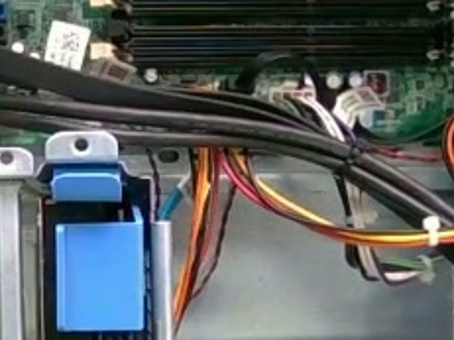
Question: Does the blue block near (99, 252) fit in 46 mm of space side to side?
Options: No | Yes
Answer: Yes

